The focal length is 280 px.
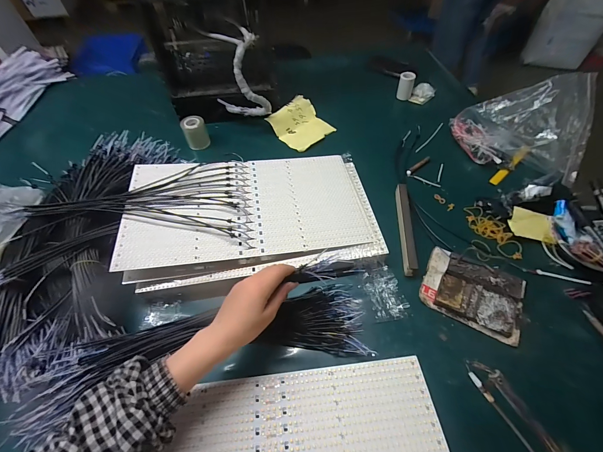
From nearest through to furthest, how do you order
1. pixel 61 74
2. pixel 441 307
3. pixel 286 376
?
1. pixel 286 376
2. pixel 441 307
3. pixel 61 74

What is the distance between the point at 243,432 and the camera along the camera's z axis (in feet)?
1.157

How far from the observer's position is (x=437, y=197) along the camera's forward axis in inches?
22.96

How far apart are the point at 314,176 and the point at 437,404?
0.422 metres

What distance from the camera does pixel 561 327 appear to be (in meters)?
0.423

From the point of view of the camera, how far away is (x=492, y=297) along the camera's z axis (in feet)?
1.468

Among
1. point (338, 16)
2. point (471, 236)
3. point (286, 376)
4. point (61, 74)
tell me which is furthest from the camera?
point (338, 16)

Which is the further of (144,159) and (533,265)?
(144,159)

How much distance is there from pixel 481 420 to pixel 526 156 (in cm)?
55.0

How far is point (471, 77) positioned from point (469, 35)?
27.9cm

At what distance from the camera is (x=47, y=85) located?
2.655 ft

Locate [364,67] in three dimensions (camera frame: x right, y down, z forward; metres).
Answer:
(0.205, -0.516, 0.901)

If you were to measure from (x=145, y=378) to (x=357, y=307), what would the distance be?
0.981ft

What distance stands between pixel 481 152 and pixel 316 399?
610 millimetres

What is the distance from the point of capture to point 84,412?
0.276m

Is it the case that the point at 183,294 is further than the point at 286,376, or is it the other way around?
the point at 183,294

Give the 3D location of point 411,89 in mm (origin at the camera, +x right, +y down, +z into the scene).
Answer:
(303, -377, 768)

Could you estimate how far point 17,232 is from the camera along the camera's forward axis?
46.0 centimetres

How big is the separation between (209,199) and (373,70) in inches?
27.81

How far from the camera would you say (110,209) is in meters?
0.467

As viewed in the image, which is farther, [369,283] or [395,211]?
[395,211]

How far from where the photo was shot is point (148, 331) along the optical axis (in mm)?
412

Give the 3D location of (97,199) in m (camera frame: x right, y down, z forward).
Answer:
(-0.347, -0.045, 0.473)
